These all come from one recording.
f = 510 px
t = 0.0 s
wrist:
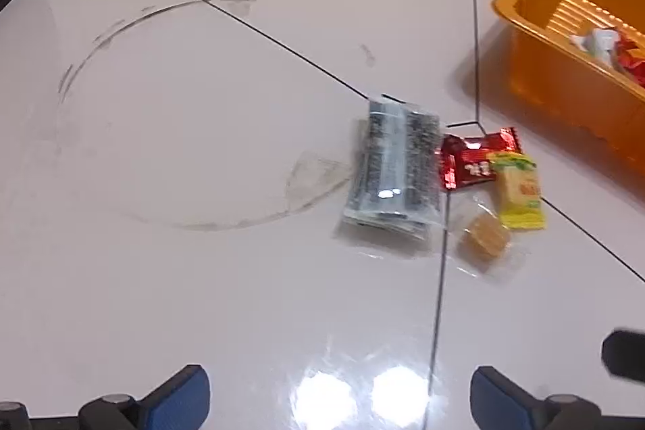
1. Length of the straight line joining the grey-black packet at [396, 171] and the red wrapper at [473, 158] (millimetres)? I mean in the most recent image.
54 millimeters
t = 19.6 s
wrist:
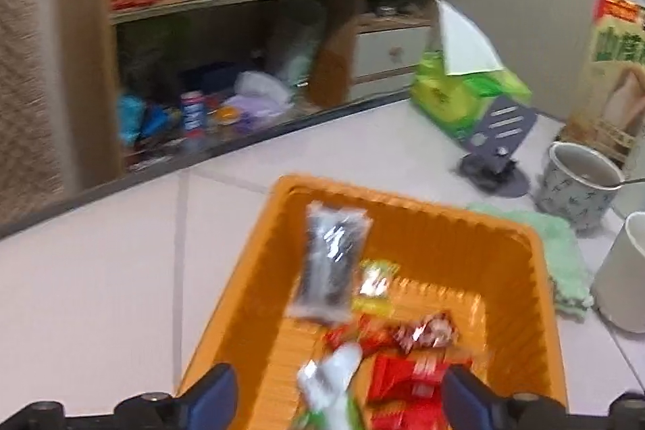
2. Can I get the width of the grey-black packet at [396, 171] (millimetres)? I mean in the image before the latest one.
42 millimeters
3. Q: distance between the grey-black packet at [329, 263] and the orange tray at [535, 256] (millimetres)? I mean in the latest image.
157 millimeters
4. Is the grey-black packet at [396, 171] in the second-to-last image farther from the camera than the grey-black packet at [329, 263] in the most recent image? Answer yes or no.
no
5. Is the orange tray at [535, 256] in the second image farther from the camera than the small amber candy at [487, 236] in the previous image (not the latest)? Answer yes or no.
yes
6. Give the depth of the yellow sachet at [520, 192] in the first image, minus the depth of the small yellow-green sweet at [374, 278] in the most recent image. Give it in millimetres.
-133 millimeters
